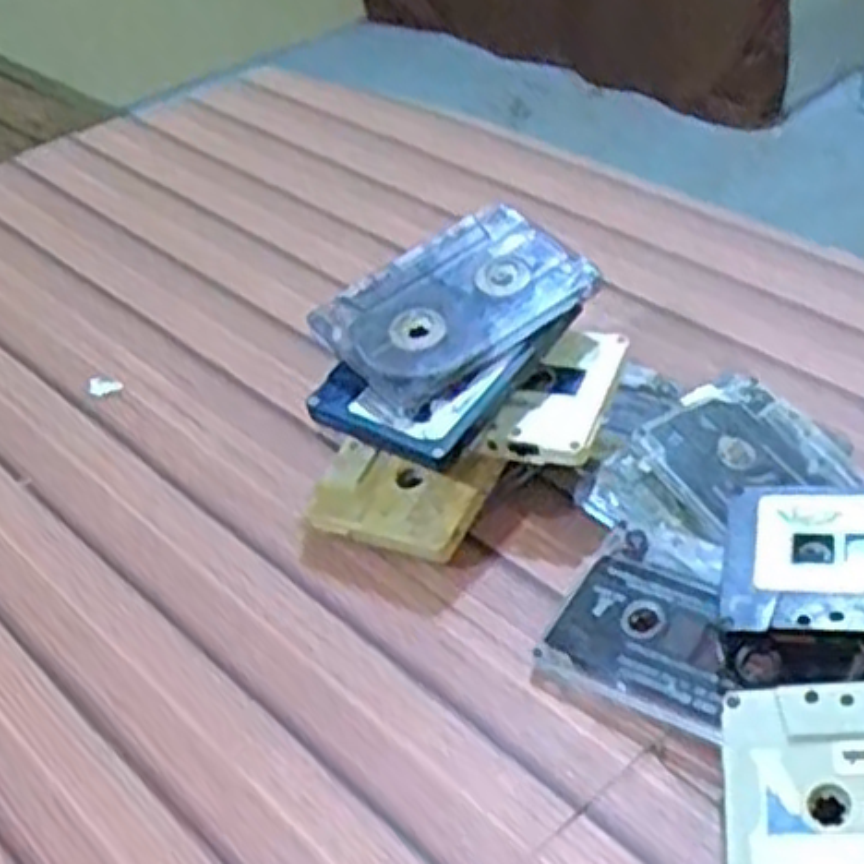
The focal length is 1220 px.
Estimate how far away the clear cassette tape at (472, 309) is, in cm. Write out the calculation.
Edge pixels: (350, 369), (551, 236)
True span ≈ 9.3 cm
Span in pixels = sqrt((551 - 350)^2 + (369 - 236)^2) = 241 px
Distance = focal length * true span / span in pixels = 1220 * 9.3 / 241 = 47.1 cm
